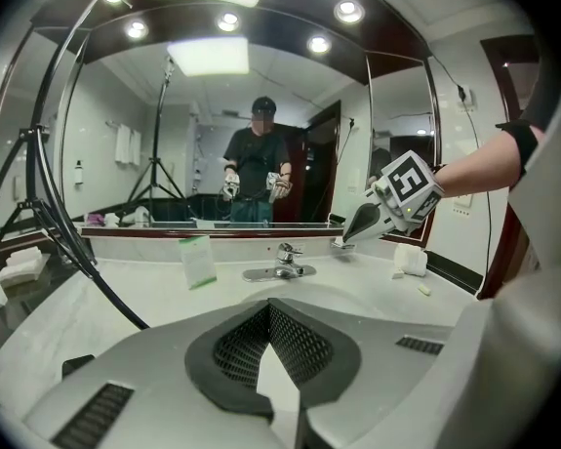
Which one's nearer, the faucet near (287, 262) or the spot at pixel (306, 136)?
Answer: The faucet near (287, 262).
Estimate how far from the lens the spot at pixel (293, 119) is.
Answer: Around 1.76 m.
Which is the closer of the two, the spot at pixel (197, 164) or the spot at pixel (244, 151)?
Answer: The spot at pixel (244, 151).
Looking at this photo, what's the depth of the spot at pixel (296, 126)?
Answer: Around 1.76 m.
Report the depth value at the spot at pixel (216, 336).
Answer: Around 0.06 m.
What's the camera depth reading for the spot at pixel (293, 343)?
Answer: Around 0.08 m.
